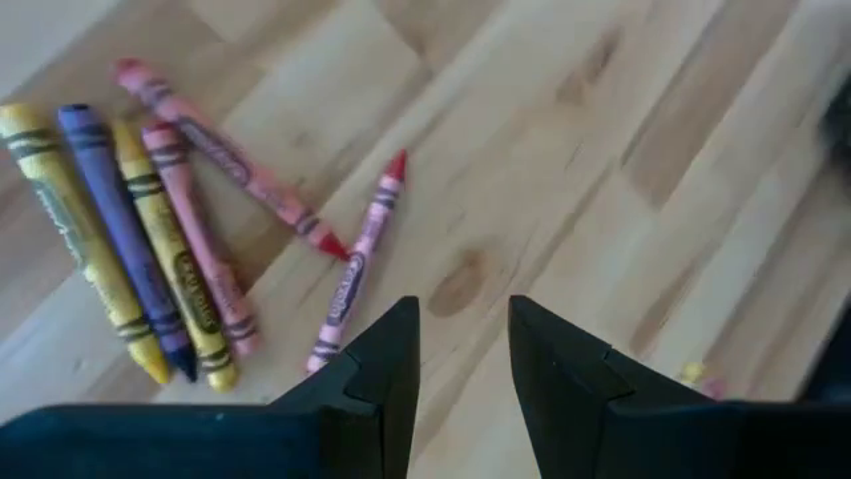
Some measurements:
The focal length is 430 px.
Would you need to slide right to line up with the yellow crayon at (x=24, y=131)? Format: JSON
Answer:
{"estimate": false}
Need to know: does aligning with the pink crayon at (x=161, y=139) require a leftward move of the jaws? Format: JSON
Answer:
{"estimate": true}
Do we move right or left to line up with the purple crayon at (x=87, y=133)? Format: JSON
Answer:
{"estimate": "left"}
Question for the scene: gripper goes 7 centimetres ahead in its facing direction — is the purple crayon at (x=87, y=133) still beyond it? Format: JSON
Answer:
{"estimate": false}
